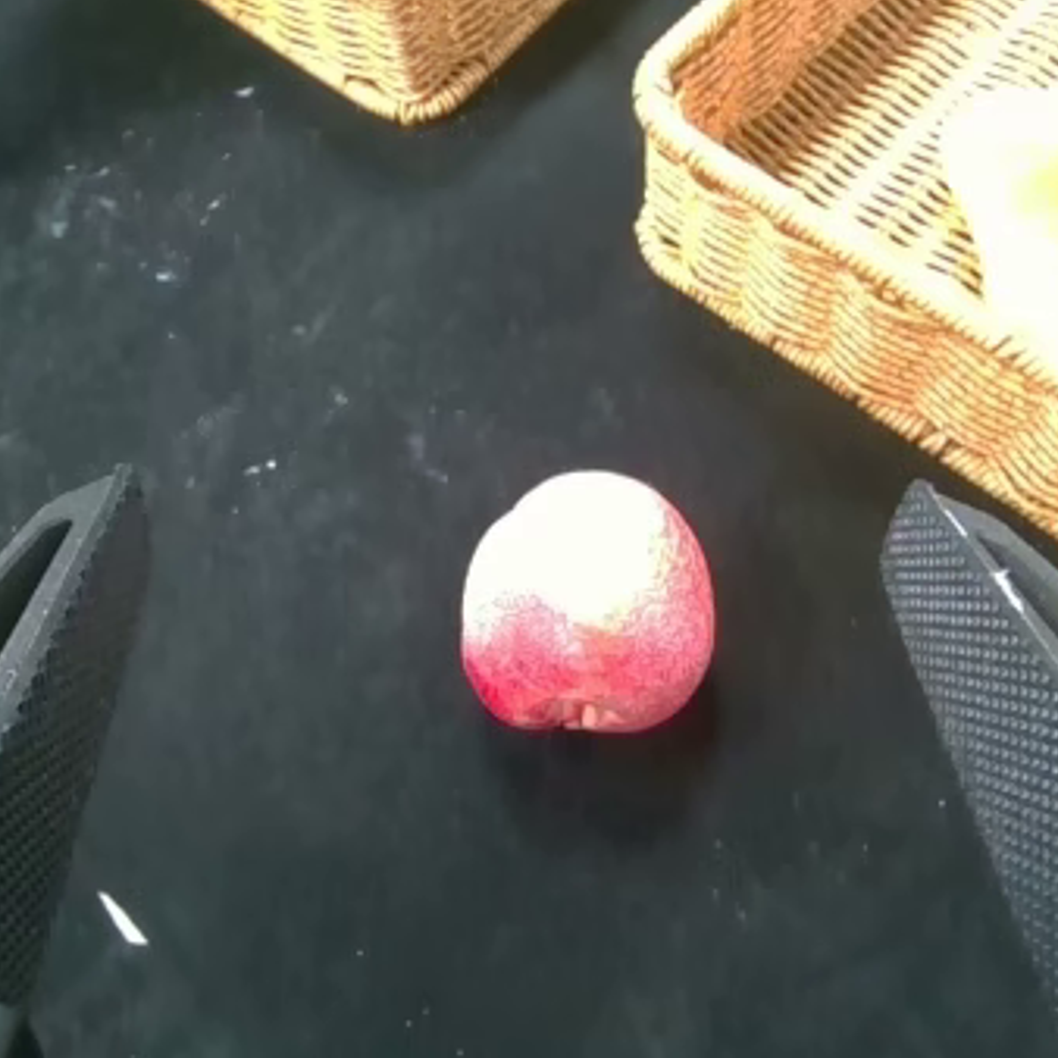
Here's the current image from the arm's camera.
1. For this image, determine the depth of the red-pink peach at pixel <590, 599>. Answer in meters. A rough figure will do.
I'd estimate 0.25 m.
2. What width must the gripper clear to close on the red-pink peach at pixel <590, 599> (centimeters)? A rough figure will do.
Around 7 cm across.
